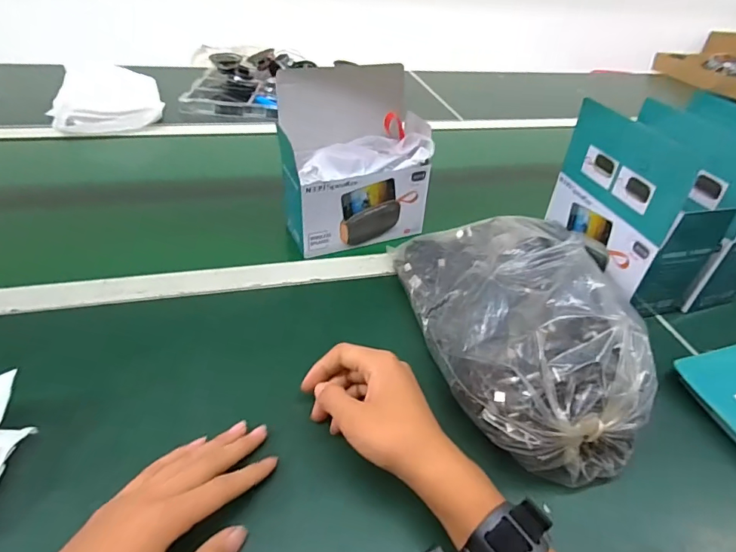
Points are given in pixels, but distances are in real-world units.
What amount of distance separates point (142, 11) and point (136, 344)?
1.894 metres

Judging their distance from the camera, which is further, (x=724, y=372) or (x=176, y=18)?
(x=176, y=18)

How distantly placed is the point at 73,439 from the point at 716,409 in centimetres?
55.7

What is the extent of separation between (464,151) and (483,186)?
61 mm

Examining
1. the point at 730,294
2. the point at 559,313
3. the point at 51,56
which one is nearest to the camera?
the point at 559,313

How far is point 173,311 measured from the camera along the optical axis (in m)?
0.491

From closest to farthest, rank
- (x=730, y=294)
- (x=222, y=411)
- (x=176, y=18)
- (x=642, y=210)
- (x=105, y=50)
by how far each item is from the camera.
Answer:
(x=222, y=411)
(x=642, y=210)
(x=730, y=294)
(x=105, y=50)
(x=176, y=18)

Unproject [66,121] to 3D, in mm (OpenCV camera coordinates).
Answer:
(-517, -266, 802)

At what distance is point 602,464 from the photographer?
1.171ft

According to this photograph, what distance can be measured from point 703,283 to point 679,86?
1334 millimetres

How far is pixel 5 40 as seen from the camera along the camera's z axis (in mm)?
1378

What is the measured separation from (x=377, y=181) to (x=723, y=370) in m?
0.418

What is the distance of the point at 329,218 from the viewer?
21.75 inches

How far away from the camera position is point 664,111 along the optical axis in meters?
0.506

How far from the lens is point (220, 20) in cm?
225.5

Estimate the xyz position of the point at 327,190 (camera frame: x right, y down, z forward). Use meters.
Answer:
(-0.046, -0.099, 0.527)

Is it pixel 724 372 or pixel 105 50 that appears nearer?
pixel 724 372

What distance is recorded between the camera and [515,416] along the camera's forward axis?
34.5 cm

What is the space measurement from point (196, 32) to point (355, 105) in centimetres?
194.0

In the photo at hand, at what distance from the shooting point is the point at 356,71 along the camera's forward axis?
56.3cm

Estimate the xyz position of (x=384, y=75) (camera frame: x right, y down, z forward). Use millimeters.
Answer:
(22, -256, 576)

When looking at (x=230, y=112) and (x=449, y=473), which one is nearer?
(x=449, y=473)

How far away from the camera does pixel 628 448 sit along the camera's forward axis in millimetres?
364
